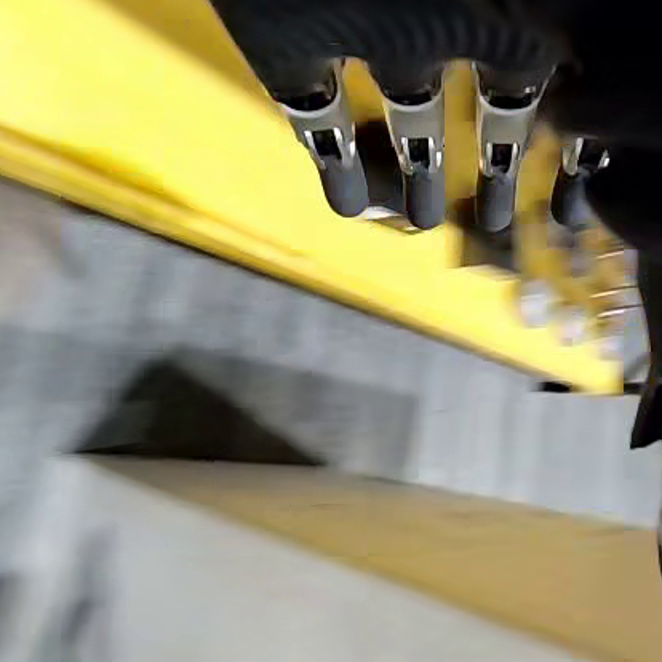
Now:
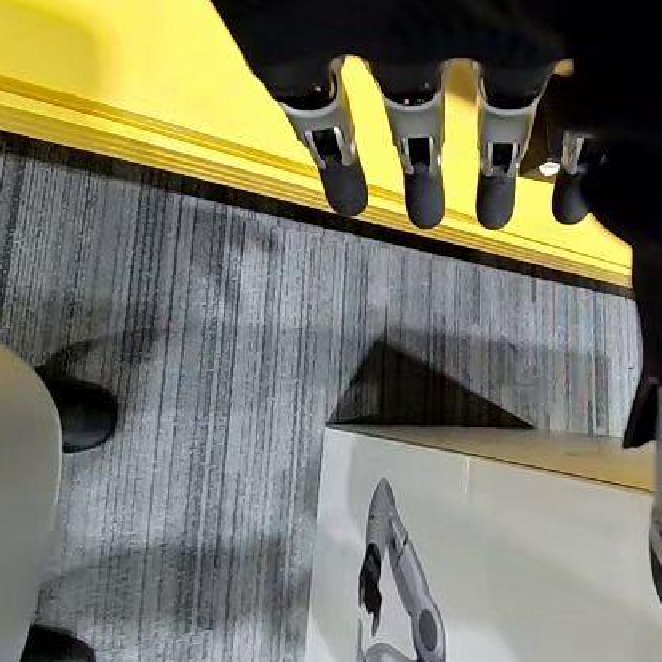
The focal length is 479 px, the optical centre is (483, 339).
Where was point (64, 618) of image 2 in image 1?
out of view
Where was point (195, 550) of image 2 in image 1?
out of view
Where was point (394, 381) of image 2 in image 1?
[171, 406]
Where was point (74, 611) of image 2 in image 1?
out of view
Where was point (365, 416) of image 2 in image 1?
[121, 445]
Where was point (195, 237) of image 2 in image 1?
out of view
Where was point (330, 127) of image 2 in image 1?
on the gripper
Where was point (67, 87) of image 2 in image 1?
out of view
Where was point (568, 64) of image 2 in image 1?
on the gripper
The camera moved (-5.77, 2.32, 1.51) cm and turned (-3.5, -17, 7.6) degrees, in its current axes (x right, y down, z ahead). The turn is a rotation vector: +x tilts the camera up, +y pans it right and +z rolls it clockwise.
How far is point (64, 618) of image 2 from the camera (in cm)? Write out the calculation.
Same point in image 1: out of view, so can't triangulate
Depth by eye ≈ 45.5 cm
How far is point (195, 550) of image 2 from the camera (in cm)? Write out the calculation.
Same point in image 1: out of view, so can't triangulate
Depth by eye ≈ 51.3 cm
